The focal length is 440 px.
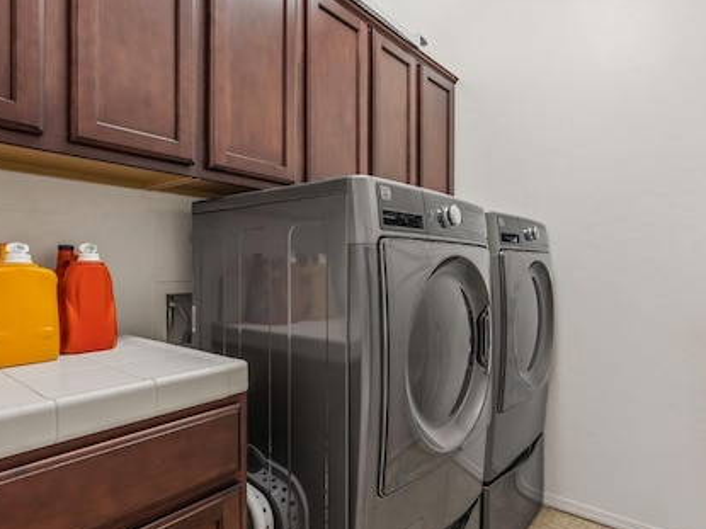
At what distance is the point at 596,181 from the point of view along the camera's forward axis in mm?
2216

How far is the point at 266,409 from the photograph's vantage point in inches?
51.4

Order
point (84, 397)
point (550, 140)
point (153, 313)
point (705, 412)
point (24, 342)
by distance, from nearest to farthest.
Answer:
point (84, 397) < point (24, 342) < point (153, 313) < point (705, 412) < point (550, 140)

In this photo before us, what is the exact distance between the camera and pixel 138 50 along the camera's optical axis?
1171 millimetres

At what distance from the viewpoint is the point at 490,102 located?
99.9 inches

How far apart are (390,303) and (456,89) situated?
205 centimetres

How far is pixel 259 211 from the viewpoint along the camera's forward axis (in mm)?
1338

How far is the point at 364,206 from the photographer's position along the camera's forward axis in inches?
42.8

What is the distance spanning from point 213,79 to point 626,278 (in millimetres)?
2023

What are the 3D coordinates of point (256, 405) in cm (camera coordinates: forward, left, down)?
(134, 30, 43)

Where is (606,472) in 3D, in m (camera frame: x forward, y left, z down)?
(2.17, -1.23, 1.01)

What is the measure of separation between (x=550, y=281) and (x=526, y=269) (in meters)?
0.34

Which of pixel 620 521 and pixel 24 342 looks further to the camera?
pixel 620 521

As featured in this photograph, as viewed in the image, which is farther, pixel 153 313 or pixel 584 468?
pixel 584 468

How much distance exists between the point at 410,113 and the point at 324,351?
1565 millimetres

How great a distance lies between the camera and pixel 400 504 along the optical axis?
117 cm

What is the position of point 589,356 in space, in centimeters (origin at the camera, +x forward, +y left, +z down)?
(223, -118, 46)

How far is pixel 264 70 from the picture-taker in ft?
4.92

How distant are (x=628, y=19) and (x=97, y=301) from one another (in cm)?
259

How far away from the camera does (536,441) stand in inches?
87.3

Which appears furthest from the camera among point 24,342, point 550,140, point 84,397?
point 550,140

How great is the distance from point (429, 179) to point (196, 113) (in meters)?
1.43

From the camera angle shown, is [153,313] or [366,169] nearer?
[153,313]
